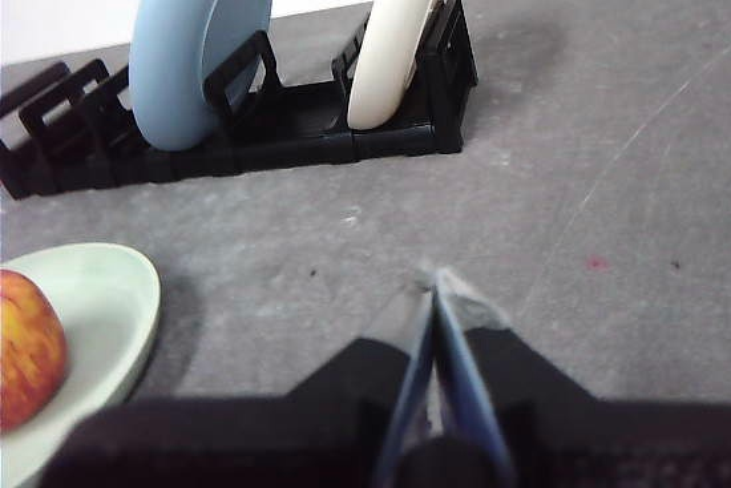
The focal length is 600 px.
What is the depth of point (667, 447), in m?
0.053
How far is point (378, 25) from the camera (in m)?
0.351
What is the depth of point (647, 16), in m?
0.546
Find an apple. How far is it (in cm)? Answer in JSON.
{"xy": [27, 349], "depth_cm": 28.1}
